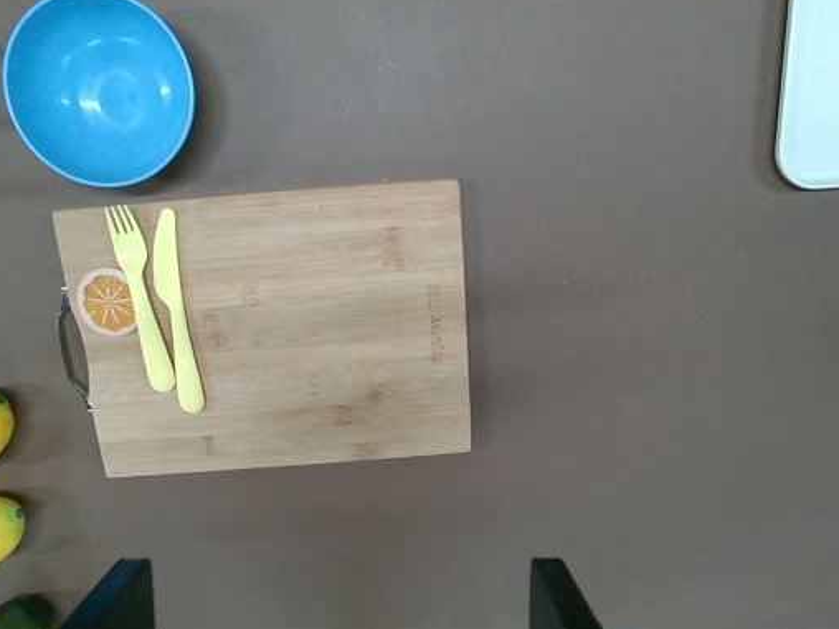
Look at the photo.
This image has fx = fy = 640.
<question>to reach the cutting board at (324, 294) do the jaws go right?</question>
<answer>no</answer>
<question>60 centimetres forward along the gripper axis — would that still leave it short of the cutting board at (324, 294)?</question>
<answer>no</answer>
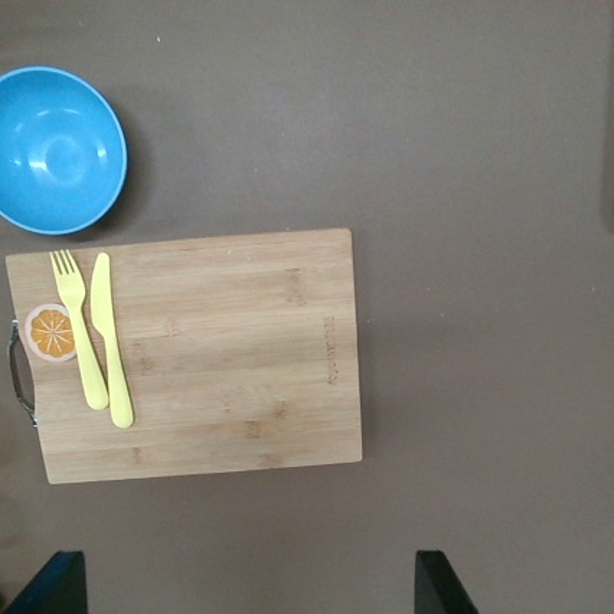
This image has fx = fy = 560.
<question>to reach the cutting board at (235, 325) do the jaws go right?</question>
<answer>no</answer>
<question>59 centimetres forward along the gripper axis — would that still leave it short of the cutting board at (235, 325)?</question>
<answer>no</answer>
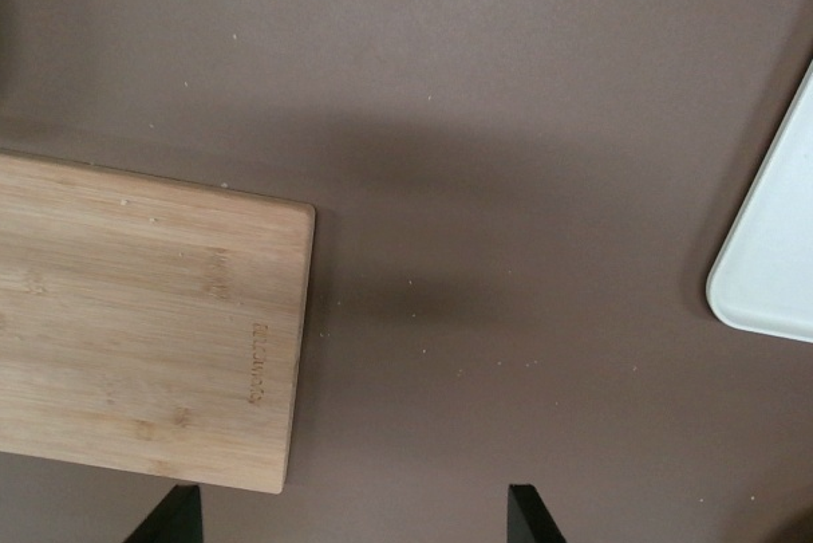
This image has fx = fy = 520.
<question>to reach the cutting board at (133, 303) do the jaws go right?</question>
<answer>no</answer>
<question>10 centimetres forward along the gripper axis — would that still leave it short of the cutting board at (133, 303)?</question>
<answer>yes</answer>
